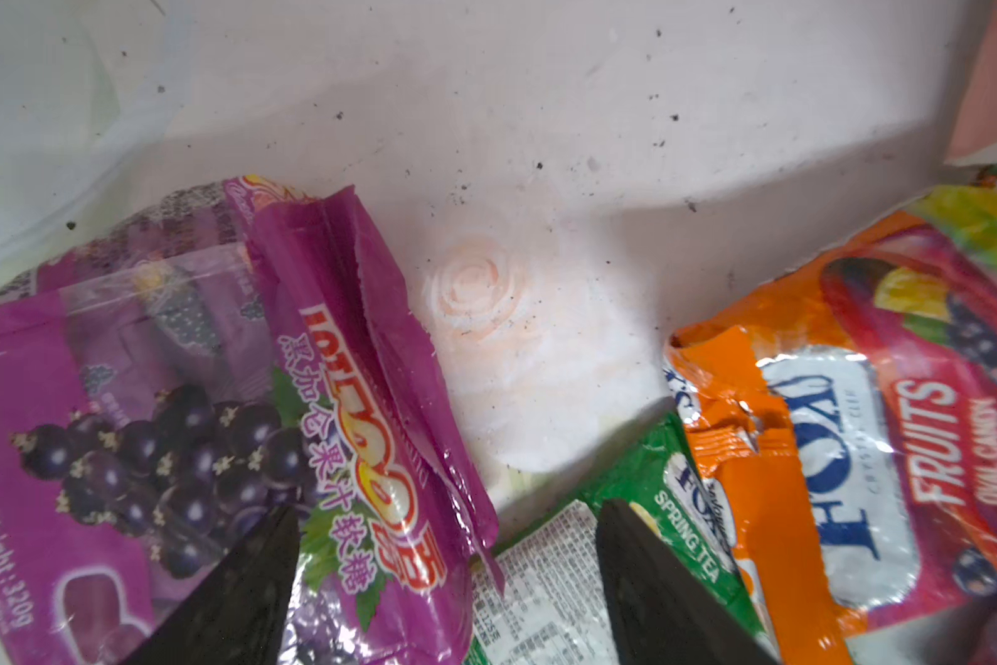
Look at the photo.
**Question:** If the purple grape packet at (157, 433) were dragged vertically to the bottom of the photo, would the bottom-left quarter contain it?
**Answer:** yes

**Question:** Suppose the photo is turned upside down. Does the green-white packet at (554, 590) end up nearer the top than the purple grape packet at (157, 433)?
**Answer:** yes

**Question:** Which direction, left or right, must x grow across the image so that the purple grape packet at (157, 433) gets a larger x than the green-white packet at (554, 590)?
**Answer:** left

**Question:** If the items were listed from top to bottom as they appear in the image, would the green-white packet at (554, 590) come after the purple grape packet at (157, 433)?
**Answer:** yes

